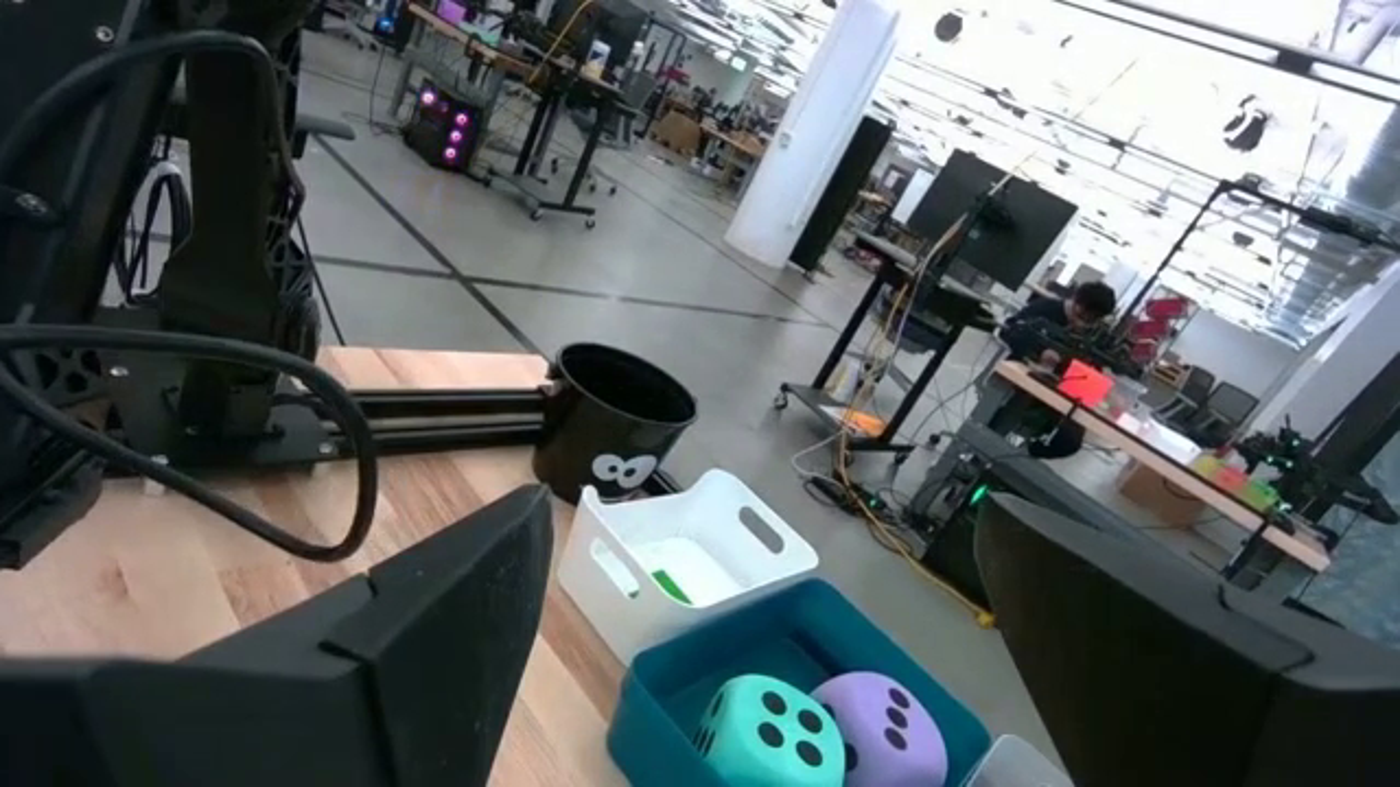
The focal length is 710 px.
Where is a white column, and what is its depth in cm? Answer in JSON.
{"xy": [819, 123], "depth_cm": 547.8}
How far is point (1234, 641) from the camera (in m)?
0.062
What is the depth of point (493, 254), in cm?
393.5
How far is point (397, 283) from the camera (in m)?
3.077
